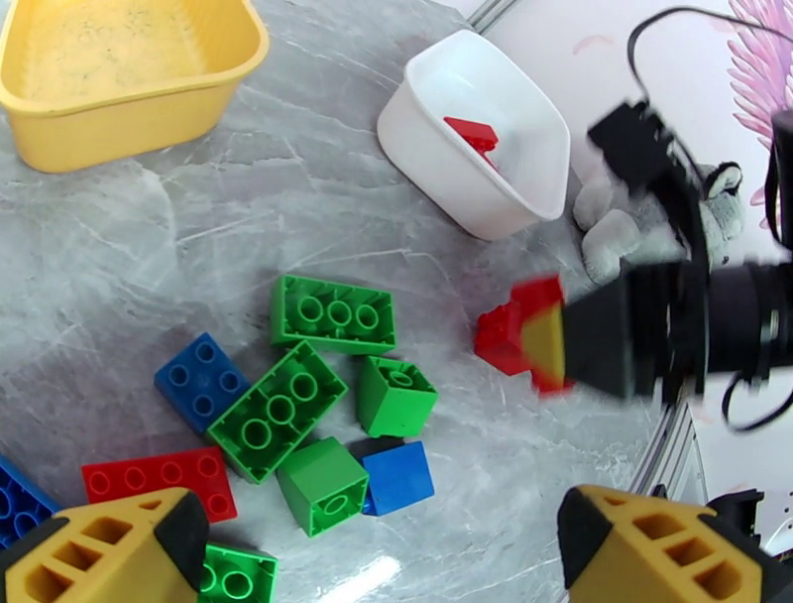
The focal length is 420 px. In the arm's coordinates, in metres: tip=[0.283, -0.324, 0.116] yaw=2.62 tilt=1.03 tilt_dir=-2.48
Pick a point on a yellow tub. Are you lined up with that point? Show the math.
Yellow tub: at (105, 80)
Spot straight below the gripper: (263, 498)
Gap right in the image ≈ -0.153 m
Gap up in the image ≈ 0.221 m
Image right, in the arm's axes = (cos(yaw), sin(yaw)) = (cos(2.62), sin(2.62)) = (-0.867, 0.498)
Image up, in the arm's axes = (-sin(yaw), cos(yaw)) = (-0.498, -0.867)
Move = gap right × image right + gap up × image up = -0.153 × (-0.867, 0.498) + 0.221 × (-0.498, -0.867) = (0.023, -0.268) m
Target = tip + move = (0.283, -0.324) + (0.023, -0.268) = (0.306, -0.592) m
Distance to move = √(0.023² + (-0.268)²) = 0.269 m
Lined up (within 0.02 m)? 0.269 ≥ 0.02, so no
